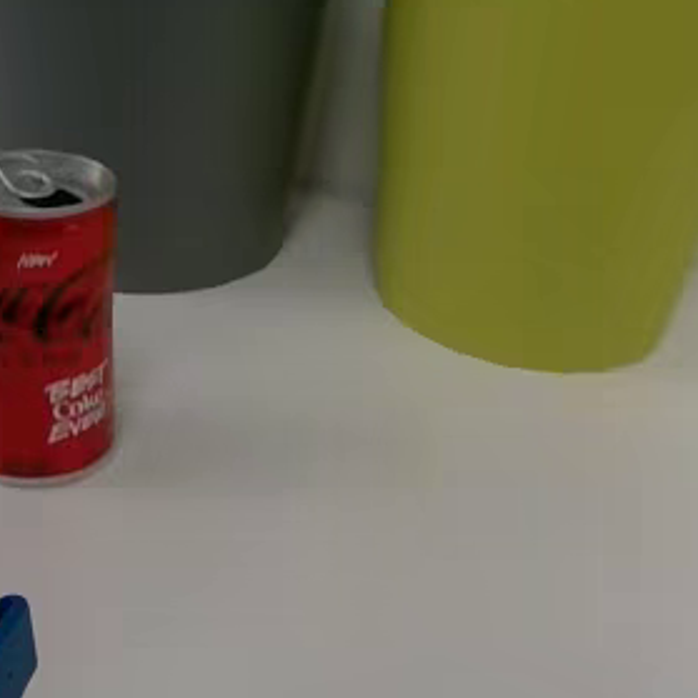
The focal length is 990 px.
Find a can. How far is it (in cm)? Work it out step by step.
Pixel: (31, 316)
Edge pixels: (30, 151), (30, 479)
Apparent size = 479 − 151 = 328 px
Physical size ≈ 11.1 cm
Depth = focal length × physical size ÷ apparent size = 990 × 11.1 ÷ 328 = 33.5 cm
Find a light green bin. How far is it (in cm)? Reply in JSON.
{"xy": [581, 103], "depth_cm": 39.7}
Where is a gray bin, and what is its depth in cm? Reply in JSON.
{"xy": [128, 1], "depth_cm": 40.1}
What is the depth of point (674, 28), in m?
0.38
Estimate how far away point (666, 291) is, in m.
0.47
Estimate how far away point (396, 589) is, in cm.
32.2
